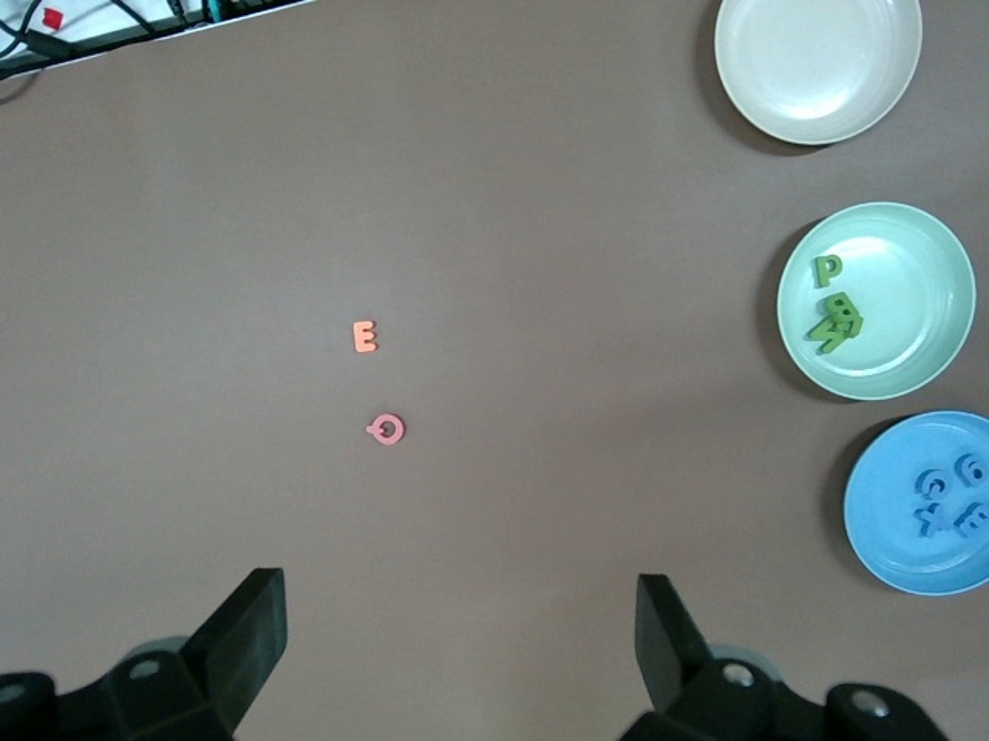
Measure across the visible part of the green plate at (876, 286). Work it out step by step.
True size ≈ 19.7 cm
Edge pixels: (876, 203), (876, 399)
Apparent size = 399 - 203 = 196 px
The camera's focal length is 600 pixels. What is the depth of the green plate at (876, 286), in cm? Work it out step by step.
Depth = focal length * true size / apparent size = 600 * 19.7 / 196 = 60.3 cm
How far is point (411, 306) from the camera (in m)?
0.630
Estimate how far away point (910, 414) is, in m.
0.631
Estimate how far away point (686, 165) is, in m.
0.612
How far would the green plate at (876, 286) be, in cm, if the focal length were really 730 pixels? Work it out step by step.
Depth = focal length * true size / apparent size = 730 * 19.7 / 196 = 73.4 cm
